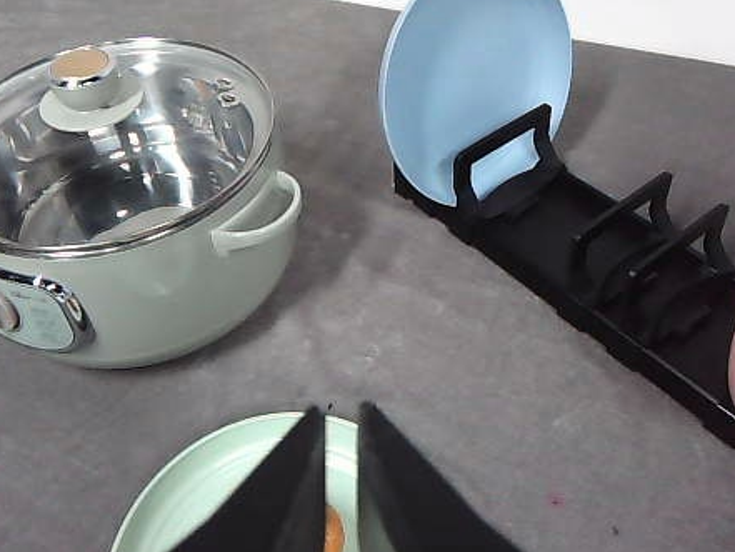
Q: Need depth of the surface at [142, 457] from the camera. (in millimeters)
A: Somewhere near 508 millimeters.
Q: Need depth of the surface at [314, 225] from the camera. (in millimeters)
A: Somewhere near 653 millimeters.
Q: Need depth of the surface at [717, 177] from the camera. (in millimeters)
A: Somewhere near 671 millimeters.
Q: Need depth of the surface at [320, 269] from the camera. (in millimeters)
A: Somewhere near 618 millimeters.
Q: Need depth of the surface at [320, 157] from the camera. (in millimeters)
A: Somewhere near 715 millimeters.
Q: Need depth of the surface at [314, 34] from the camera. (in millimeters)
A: Somewhere near 868 millimeters.
